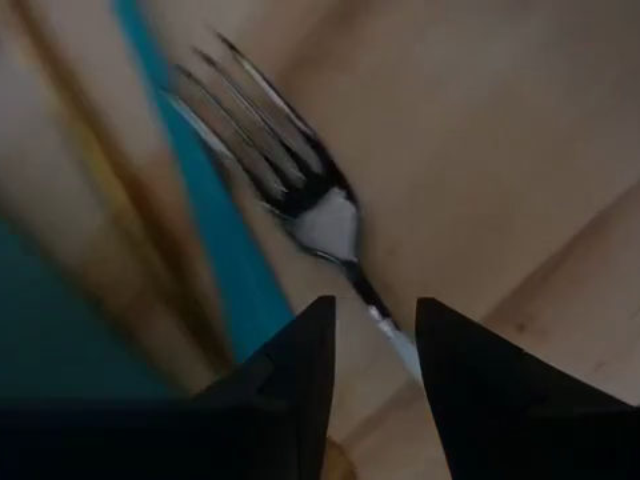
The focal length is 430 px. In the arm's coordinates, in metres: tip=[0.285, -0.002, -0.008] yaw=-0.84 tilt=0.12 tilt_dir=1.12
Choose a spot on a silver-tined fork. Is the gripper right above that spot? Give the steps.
Silver-tined fork: at (314, 200)
Going straight down, the gripper lands at: (380, 310)
Offset right in the image ≈ -0.016 m
Offset up in the image ≈ 0.030 m
Image right, in the arm's axes = (cos(yaw), sin(yaw)) = (cos(-0.84), sin(-0.84)) = (0.667, -0.745)
Image up, in the arm's axes = (-sin(yaw), cos(yaw)) = (0.745, 0.667)
Move = offset right × image right + offset up × image up = -0.016 × (0.667, -0.745) + 0.030 × (0.745, 0.667) = (0.012, 0.032) m
Goal = tip + move = (0.285, -0.002) + (0.012, 0.032) = (0.297, 0.030) m
Distance to move = √(0.012² + 0.032²) = 0.034 m
Lined up (within 0.02 m)? 0.034 ≥ 0.02, so no
